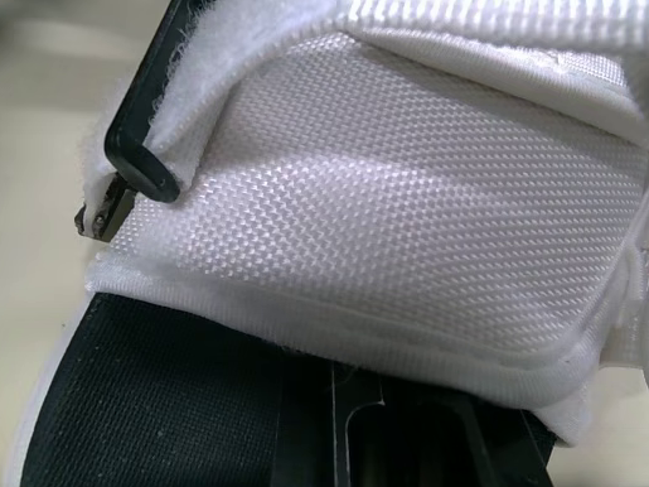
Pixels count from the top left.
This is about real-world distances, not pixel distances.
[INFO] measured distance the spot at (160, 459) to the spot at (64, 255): 46mm
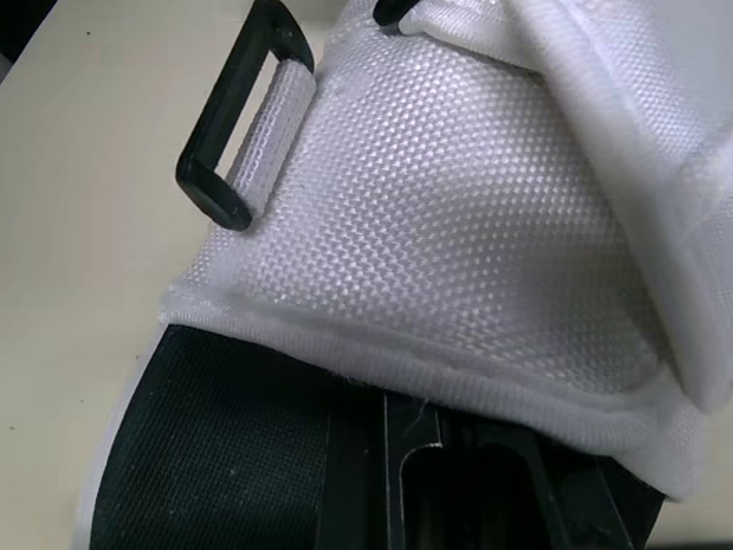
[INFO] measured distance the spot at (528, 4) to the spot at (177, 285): 61mm
